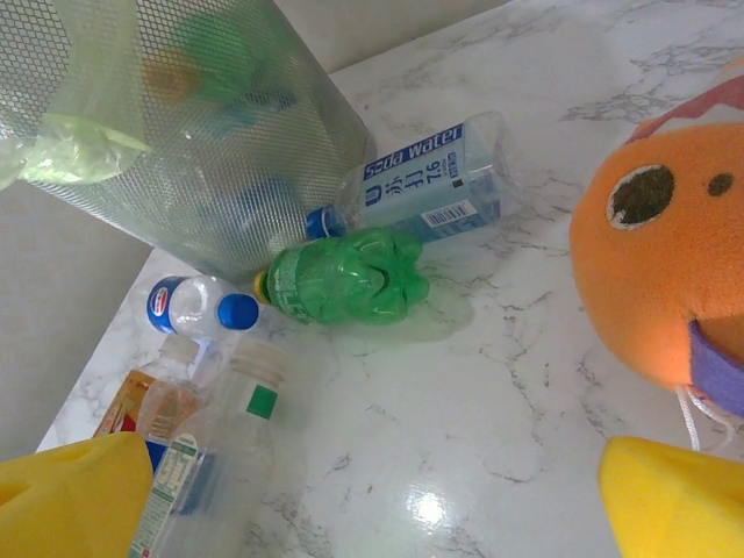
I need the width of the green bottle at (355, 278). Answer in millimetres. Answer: Approximately 55 mm.
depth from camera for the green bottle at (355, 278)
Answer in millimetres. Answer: About 271 mm.
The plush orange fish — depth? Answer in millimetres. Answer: Somewhere near 143 mm.
